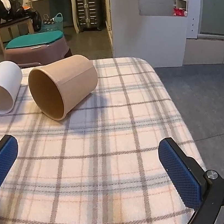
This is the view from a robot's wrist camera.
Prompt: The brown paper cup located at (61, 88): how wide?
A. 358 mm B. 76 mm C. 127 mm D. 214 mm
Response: B

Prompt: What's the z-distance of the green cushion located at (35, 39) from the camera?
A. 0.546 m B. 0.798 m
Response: B

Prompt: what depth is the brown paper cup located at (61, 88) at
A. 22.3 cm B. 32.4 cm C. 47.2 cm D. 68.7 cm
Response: A

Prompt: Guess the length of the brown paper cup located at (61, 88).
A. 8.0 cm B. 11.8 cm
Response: B

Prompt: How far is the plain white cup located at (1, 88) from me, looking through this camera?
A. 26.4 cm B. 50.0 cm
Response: A

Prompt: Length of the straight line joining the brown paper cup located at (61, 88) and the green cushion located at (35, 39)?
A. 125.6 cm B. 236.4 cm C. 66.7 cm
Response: C

